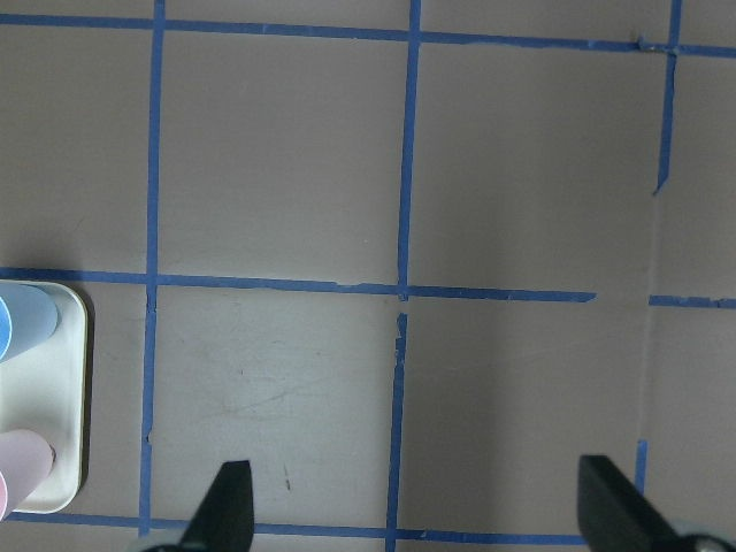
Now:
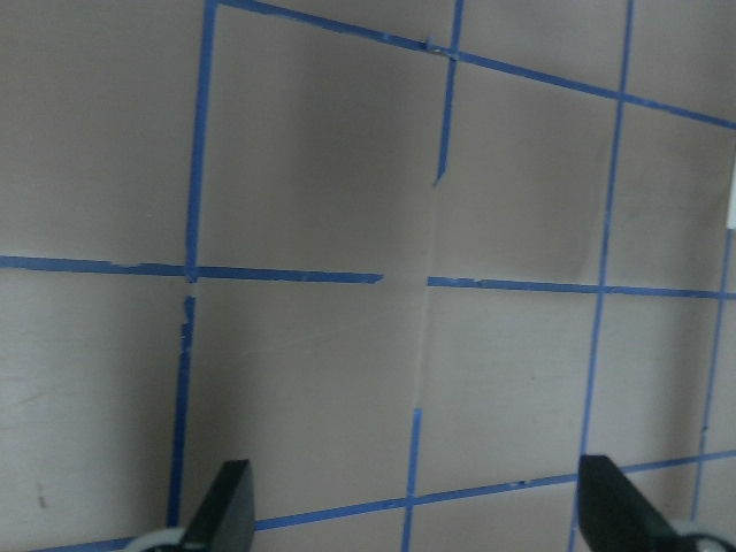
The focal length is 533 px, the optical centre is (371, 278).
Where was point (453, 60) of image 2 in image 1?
[673, 55]
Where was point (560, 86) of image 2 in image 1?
out of view
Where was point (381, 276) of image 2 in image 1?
[594, 295]
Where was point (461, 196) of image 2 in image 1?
[690, 202]
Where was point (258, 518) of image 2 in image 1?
[465, 530]
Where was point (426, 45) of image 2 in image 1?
[638, 45]
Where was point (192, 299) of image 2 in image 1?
[404, 316]
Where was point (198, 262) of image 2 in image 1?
[409, 282]
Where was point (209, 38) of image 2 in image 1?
[416, 79]
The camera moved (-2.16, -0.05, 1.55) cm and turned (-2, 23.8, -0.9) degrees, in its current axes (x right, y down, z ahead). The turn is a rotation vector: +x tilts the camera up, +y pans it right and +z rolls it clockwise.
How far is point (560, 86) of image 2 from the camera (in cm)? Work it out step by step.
Same point in image 1: out of view, so can't triangulate
Estimated depth ~ 61.7 cm
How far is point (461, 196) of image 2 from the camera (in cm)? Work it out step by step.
Same point in image 1: (690, 202)
Lens distortion: small
With the camera's turn undone = (690, 202) rotated by (2, -23.8, 0.9) degrees = (439, 197)
Parallax in x = 439 - 461 = -22 px
Pixels from centre = 439 - 371 = 68 px
Depth = (focal length * move right - pixels from centre * move ahead) / parallax = (533 * (-2.16) - 68 * 1.55) / (-22) = (-1151.28 - 105.4) / (-22) = -1256.68 / (-22) = 57.1 cm
